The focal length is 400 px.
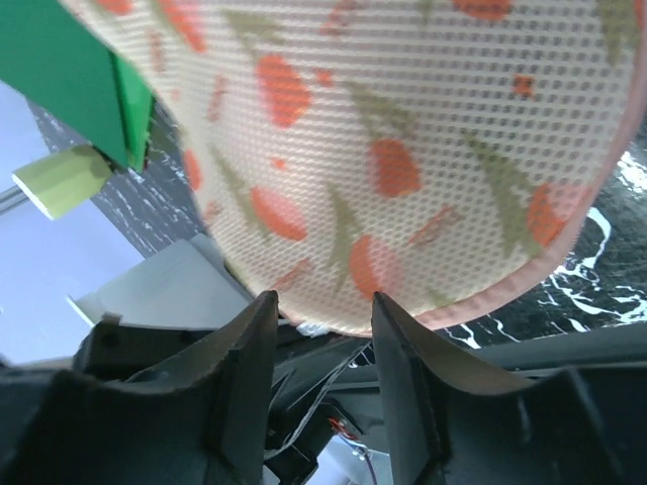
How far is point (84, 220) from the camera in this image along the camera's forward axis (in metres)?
0.917

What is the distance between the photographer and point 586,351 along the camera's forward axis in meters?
0.222

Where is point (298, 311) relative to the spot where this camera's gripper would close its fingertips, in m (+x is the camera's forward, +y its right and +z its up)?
(0.016, -0.010, -0.008)

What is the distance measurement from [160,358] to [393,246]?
0.114 m

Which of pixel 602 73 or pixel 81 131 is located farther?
pixel 81 131

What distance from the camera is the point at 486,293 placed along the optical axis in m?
0.133

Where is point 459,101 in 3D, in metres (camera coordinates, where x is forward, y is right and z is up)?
(0.115, 0.038, 0.042)

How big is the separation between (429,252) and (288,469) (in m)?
0.566

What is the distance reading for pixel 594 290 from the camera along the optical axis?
0.194 meters

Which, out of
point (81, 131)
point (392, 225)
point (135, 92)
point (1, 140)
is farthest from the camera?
point (1, 140)

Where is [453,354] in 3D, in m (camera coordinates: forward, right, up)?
(0.086, 0.027, -0.023)

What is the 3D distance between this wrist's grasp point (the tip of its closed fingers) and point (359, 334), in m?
0.025

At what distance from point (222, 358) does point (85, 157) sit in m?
0.634

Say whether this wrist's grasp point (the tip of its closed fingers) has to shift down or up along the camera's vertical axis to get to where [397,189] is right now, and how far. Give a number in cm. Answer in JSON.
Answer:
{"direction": "up", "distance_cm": 3.9}

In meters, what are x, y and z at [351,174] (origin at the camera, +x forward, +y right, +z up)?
(0.136, 0.008, 0.025)

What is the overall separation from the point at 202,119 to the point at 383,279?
0.097 m

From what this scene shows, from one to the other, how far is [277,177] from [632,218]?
0.146 meters

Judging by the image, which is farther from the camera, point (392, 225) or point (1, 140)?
point (1, 140)

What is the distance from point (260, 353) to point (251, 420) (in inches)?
0.69

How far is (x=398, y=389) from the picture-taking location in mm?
87

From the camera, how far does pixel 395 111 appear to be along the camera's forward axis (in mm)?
121

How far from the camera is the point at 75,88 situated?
429 mm

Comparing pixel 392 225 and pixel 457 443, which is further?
pixel 392 225

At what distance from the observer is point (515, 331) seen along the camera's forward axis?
251 mm

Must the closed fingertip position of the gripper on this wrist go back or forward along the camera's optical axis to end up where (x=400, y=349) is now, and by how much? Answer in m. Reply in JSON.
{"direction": "back", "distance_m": 0.060}

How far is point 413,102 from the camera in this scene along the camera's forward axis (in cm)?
11.9

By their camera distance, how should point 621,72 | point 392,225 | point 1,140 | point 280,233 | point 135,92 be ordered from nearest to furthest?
point 621,72 < point 392,225 < point 280,233 < point 135,92 < point 1,140
